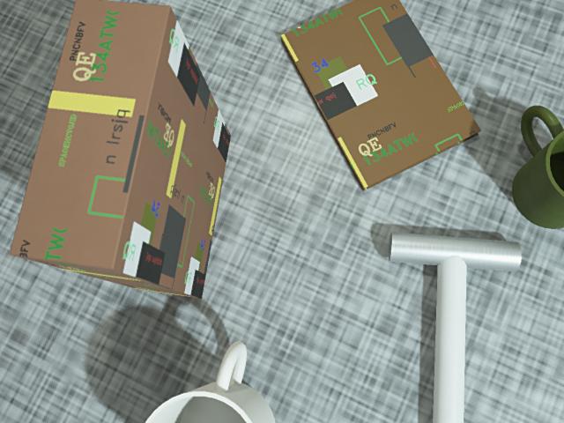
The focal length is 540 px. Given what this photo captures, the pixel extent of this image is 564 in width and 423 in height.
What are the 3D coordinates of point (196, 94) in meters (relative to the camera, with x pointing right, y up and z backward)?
(-0.065, 0.088, -0.406)

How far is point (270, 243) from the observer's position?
512 mm

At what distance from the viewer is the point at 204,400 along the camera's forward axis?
480mm

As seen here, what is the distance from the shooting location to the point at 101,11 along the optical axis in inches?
13.09

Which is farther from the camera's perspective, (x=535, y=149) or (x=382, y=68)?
(x=382, y=68)

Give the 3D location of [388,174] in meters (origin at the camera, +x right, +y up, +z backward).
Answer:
(0.100, 0.034, -0.507)

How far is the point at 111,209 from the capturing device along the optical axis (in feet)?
0.991

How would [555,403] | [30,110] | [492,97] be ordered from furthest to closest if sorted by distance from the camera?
[30,110] → [492,97] → [555,403]

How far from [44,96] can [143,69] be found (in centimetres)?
30.0

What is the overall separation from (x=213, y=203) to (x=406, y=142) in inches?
7.54

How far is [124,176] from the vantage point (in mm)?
306

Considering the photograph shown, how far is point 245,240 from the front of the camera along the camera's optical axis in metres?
0.515

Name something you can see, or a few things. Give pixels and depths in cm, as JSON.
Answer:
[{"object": "mug", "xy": [216, 408], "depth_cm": 47.7}, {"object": "hammer", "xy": [452, 302], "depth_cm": 46.1}, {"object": "box", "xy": [126, 155], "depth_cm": 30.9}]

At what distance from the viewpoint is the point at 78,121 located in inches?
12.46

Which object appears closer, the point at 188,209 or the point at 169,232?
the point at 169,232

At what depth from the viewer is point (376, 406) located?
471 mm

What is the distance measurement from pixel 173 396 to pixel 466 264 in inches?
11.29

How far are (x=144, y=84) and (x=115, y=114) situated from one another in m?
0.025
